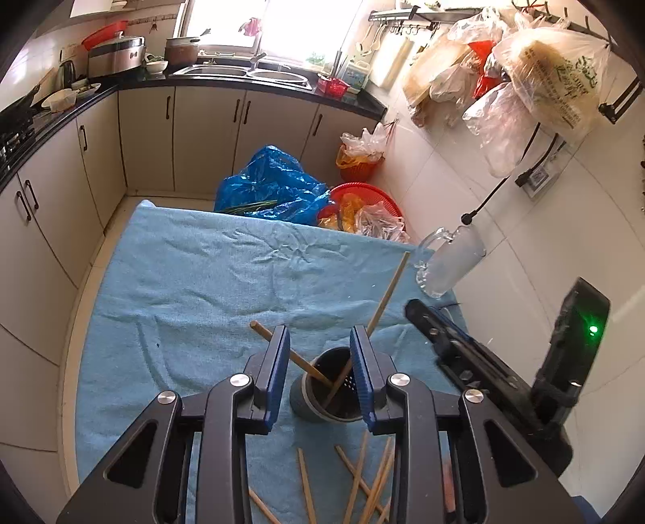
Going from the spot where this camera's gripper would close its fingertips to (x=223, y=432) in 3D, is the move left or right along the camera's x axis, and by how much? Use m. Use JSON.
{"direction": "left", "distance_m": 0.027}

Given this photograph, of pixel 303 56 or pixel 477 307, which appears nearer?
pixel 477 307

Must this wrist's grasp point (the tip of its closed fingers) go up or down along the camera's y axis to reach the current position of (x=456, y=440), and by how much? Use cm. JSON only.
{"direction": "down", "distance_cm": 2.2}

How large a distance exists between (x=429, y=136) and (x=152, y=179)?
149.2cm

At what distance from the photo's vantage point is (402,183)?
95.4 cm

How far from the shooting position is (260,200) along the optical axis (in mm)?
730

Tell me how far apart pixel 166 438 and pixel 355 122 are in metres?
1.374

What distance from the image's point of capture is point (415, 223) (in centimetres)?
87.6

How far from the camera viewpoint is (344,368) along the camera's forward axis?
25.2cm

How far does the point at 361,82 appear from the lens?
124.7 cm

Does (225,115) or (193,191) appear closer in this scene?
(225,115)

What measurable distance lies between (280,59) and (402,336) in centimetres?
174.2

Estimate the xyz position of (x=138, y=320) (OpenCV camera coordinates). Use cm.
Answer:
(-25.2, 7.2, 27.1)

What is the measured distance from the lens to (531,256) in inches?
17.13

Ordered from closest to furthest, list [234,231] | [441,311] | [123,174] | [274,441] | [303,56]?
[274,441]
[234,231]
[441,311]
[123,174]
[303,56]

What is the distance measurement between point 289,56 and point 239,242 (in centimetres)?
156.7

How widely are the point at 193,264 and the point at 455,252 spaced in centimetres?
46.2

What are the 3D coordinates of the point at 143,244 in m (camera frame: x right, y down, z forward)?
(-0.298, -0.041, 0.339)

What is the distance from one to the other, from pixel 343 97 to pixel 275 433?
56.47 inches

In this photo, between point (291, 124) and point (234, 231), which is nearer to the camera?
point (234, 231)

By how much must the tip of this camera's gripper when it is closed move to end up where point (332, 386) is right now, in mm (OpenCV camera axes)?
(13, 90, 113)

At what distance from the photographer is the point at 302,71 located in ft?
4.036

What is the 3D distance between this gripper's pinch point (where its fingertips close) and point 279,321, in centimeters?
23.4

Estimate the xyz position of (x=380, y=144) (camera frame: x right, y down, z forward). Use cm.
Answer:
(26.6, -55.8, 98.8)

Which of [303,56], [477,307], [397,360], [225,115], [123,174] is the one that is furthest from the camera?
[303,56]

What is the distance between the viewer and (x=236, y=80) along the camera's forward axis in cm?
85.9

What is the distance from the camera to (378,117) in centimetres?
111.1
